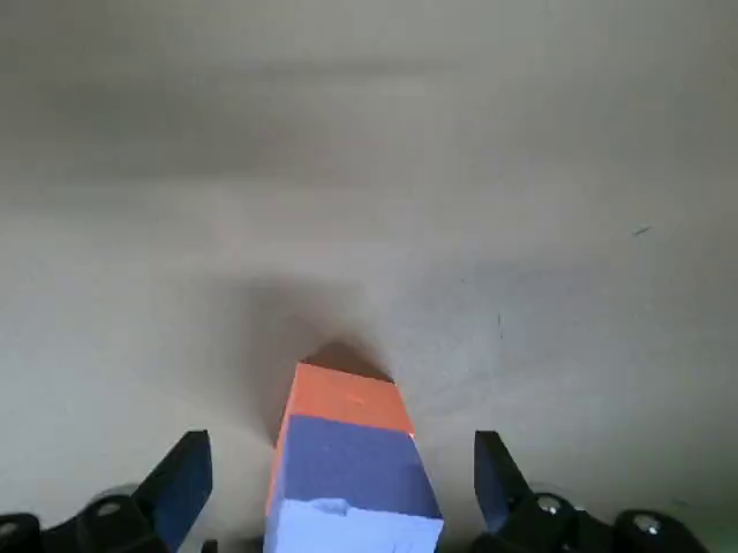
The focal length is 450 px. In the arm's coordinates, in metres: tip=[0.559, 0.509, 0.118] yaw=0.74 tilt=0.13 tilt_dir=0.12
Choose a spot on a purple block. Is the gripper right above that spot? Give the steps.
Purple block: at (352, 483)
Spot straight below the gripper: (336, 334)
Offset right in the image ≈ 0.002 m
Offset up in the image ≈ -0.020 m
Image right, in the arm's axes = (cos(yaw), sin(yaw)) = (cos(0.74), sin(0.74)) = (0.738, 0.674)
Image up, in the arm's axes = (-sin(yaw), cos(yaw)) = (-0.674, 0.738)
Move = offset right · image right + offset up · image up = 0.002 · (0.738, 0.674) + (-0.020) · (-0.674, 0.738) = (0.015, -0.013) m
Target = tip + move = (0.559, 0.509) + (0.015, -0.013) = (0.574, 0.496) m
Length of the move = √(0.015² + (-0.013)²) = 0.01985 m
Lined up (within 0.02 m)? 0.01985 < 0.02, so yes
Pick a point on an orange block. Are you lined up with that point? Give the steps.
Orange block: at (346, 398)
Spot straight below the gripper: (336, 334)
Offset right in the image ≈ 0.004 m
Offset up in the image ≈ -0.021 m
Image right, in the arm's axes = (cos(yaw), sin(yaw)) = (cos(0.74), sin(0.74)) = (0.738, 0.674)
Image up, in the arm's axes = (-sin(yaw), cos(yaw)) = (-0.674, 0.738)
Move = offset right · image right + offset up · image up = 0.004 · (0.738, 0.674) + (-0.021) · (-0.674, 0.738) = (0.017, -0.013) m
Target = tip + move = (0.559, 0.509) + (0.017, -0.013) = (0.576, 0.496) m
Length of the move = √(0.017² + (-0.013)²) = 0.021 m
Lined up (within 0.02 m)? 0.021 ≥ 0.02, so no
